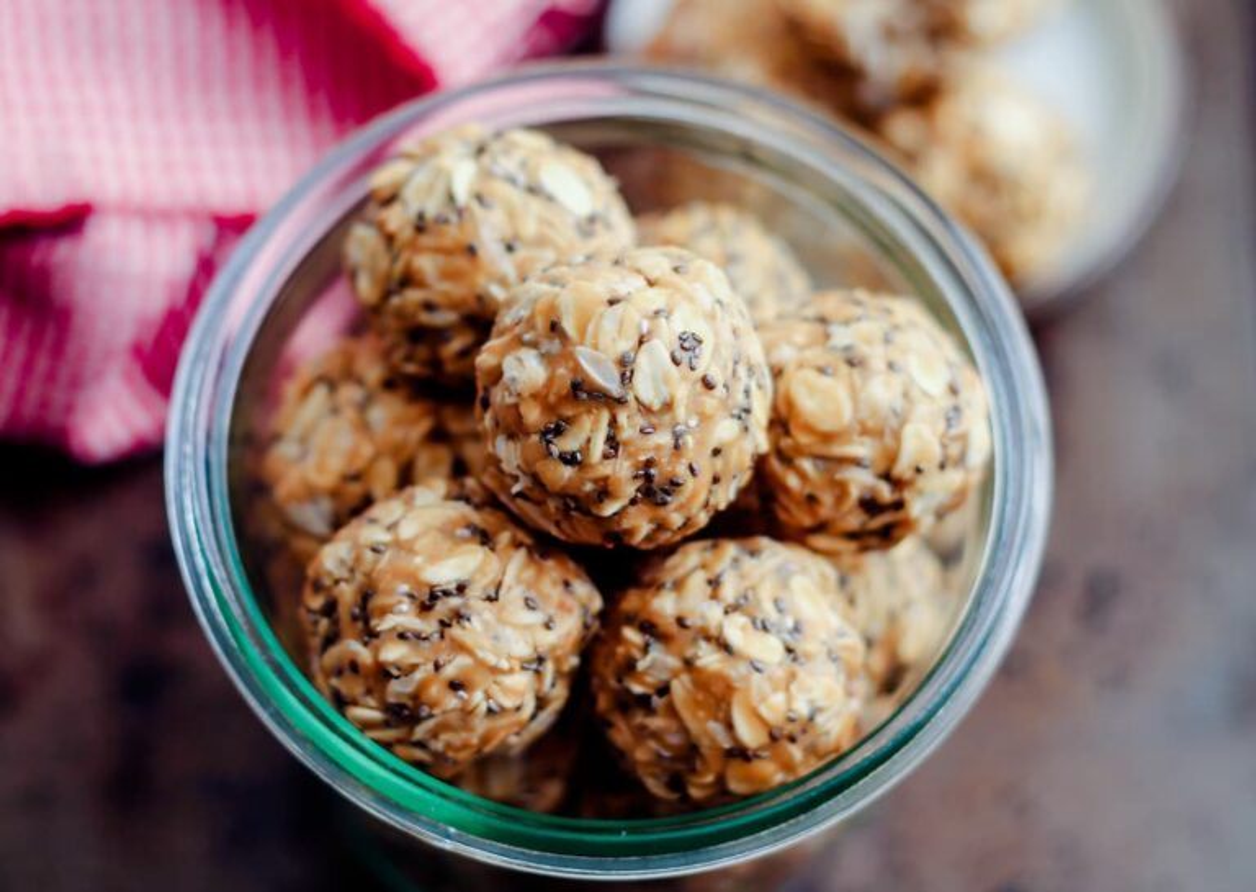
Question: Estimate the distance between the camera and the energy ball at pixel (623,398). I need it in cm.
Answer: About 23.1 centimeters from the camera.

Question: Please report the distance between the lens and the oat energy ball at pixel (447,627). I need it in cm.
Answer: About 23.9 centimeters from the camera.

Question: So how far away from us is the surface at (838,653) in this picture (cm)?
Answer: Looks like 24.7 centimeters.

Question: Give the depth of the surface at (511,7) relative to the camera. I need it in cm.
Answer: About 33.3 centimeters.

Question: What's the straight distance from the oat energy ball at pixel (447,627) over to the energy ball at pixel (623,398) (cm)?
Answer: About 3.4 centimeters apart.

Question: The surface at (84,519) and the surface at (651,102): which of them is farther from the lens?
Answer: The surface at (84,519), I'd say.

